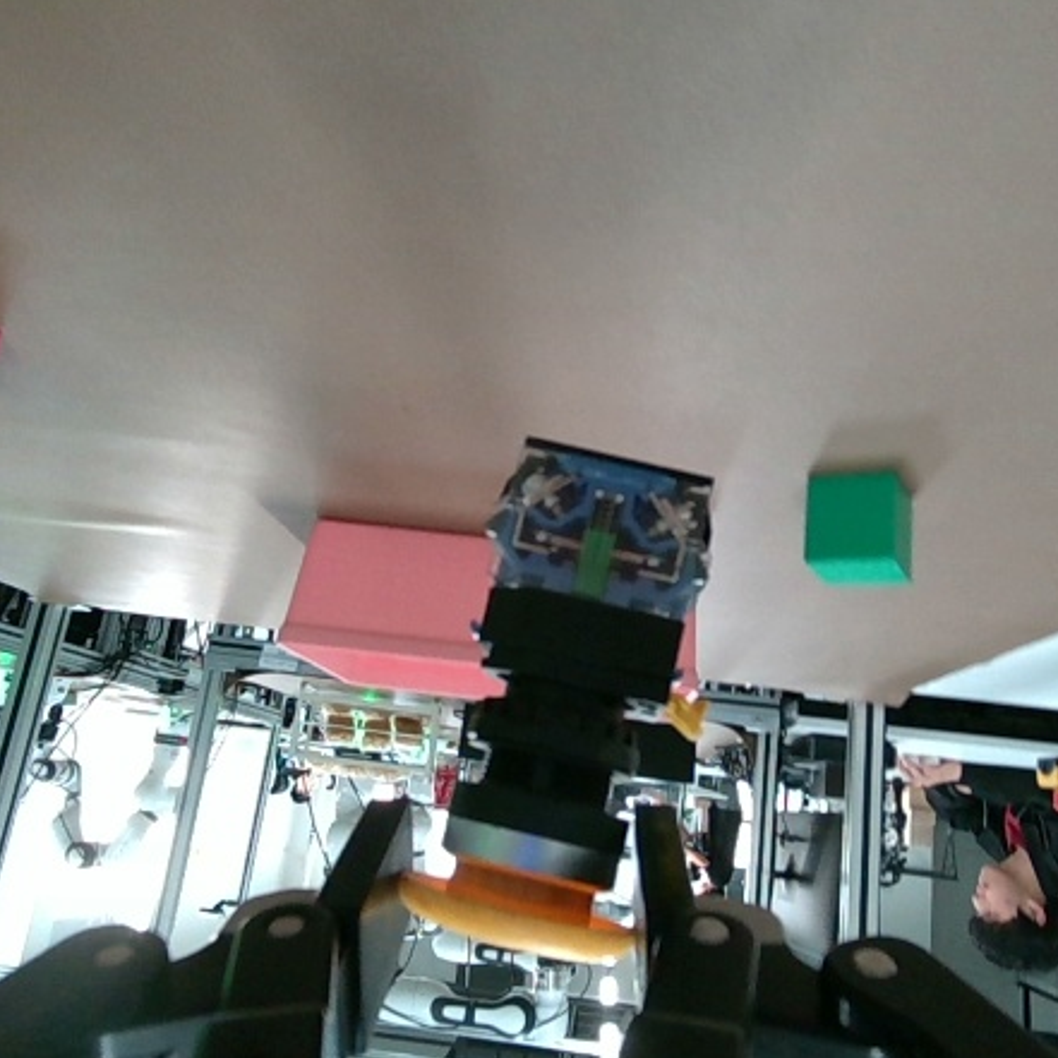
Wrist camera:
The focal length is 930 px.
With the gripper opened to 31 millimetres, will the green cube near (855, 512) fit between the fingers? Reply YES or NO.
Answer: NO
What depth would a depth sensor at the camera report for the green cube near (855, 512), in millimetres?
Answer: approx. 504 millimetres
